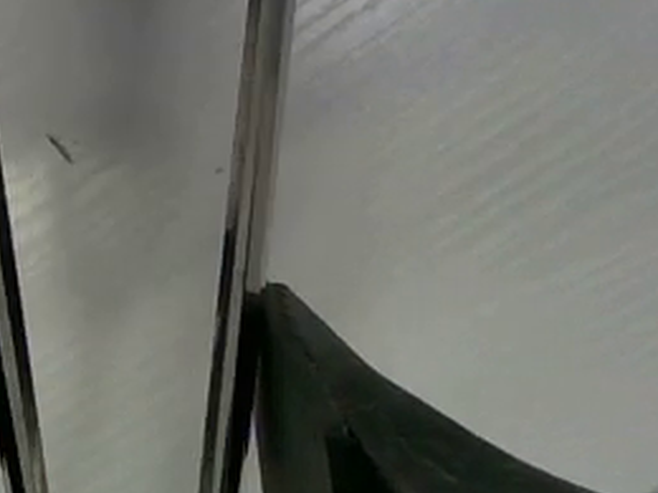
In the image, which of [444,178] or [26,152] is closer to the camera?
[26,152]

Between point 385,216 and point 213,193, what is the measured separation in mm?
32

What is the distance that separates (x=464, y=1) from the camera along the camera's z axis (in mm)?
171

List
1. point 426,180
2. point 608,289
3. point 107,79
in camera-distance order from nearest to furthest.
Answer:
point 107,79
point 426,180
point 608,289

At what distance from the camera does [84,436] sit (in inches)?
7.76

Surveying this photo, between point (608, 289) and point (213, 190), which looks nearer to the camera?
point (213, 190)

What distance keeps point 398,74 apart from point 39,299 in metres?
0.076

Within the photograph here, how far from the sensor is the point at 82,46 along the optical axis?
159mm

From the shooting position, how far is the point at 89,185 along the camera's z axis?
6.76 inches

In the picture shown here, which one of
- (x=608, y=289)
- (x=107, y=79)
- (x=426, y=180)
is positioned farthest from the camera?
(x=608, y=289)

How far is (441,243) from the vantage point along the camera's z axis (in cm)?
19.3

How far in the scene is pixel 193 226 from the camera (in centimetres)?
18.0

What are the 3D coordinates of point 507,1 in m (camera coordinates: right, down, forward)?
(0.029, -0.041, 0.172)

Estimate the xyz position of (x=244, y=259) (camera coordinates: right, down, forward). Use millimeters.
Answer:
(-16, 2, 185)

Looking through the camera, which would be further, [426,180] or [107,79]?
[426,180]

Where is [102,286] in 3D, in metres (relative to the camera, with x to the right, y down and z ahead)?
(-0.042, 0.008, 0.182)

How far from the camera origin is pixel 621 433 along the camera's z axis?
0.741 feet

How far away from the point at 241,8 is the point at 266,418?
0.067 metres

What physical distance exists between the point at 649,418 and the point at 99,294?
0.119 m

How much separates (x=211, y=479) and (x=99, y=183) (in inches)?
2.79

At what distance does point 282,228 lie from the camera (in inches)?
7.24

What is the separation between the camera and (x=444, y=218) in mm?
190
